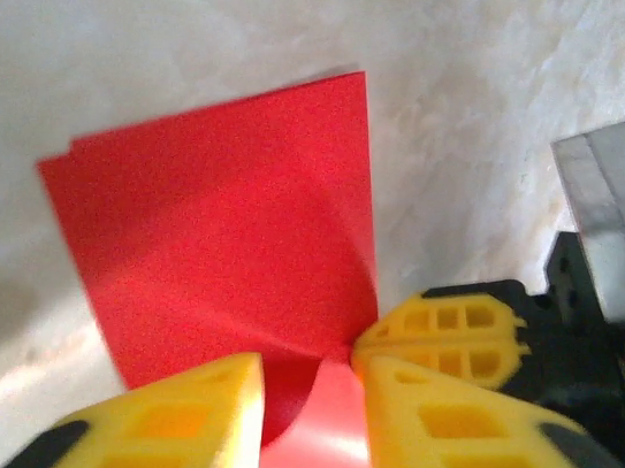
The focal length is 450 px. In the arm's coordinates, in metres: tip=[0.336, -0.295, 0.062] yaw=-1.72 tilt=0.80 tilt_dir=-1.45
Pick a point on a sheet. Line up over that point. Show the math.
Sheet: pixel (213, 230)
Where the gripper would land: (192, 301)
Error right in the image ≈ 0.008 m
Error up in the image ≈ 0.019 m
Image right, in the arm's axes = (cos(yaw), sin(yaw)) = (cos(-1.72), sin(-1.72)) = (-0.149, -0.989)
Image up, in the arm's axes = (-sin(yaw), cos(yaw)) = (0.989, -0.149)
Move = error right · image right + error up · image up = 0.008 · (-0.149, -0.989) + 0.019 · (0.989, -0.149) = (0.018, -0.011) m
Goal = tip + move = (0.336, -0.295) + (0.018, -0.011) = (0.354, -0.306) m
Length of the move = √(0.018² + (-0.011)²) = 0.021 m
Lined up before moving (within 0.02 m)? 0.021 ≥ 0.02, so no
